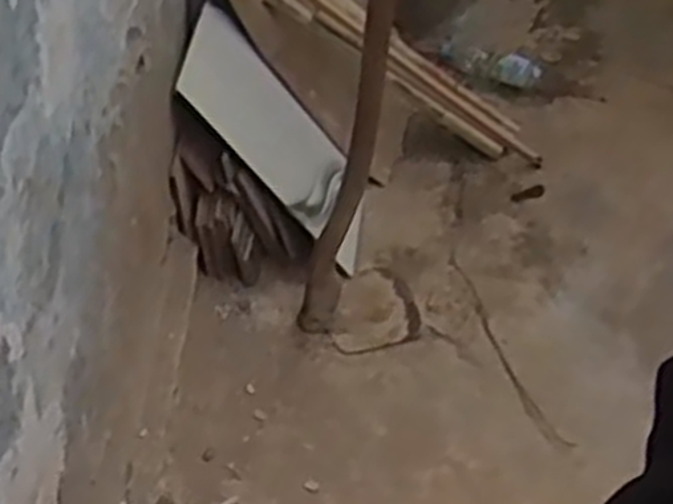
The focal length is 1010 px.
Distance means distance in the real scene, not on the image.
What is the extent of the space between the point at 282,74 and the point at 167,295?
1.871 feet

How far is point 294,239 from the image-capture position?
6.487ft

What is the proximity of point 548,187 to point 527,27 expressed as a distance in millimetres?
753

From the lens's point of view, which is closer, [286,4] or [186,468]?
[186,468]

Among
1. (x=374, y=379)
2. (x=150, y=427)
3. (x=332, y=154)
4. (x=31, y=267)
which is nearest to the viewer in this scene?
(x=31, y=267)

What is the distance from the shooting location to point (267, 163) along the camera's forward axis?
215.4cm

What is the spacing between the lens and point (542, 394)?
1.915 metres

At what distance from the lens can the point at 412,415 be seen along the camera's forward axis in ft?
6.029

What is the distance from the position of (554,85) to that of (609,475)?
1145 mm

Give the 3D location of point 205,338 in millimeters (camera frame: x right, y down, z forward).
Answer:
(-239, 159, 1849)

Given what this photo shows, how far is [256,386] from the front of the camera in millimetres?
1835

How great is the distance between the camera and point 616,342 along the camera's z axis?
2.028 metres

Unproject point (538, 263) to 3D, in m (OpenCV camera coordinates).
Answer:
(0.428, 0.024, 2.144)

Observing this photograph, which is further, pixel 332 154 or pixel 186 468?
pixel 332 154

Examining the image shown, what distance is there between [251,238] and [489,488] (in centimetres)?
64.7

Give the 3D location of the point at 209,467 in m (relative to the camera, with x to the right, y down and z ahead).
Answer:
(-0.216, 0.366, 1.708)

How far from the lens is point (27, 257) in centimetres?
99.4

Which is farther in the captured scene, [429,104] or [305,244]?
[429,104]

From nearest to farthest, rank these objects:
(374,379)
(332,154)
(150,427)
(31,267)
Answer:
(31,267)
(150,427)
(374,379)
(332,154)

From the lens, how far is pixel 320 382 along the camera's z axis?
6.136 ft

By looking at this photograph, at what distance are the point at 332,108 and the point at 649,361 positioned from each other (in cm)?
84.1

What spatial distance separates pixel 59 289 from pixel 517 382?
1067 millimetres

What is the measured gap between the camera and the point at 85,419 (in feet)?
4.063
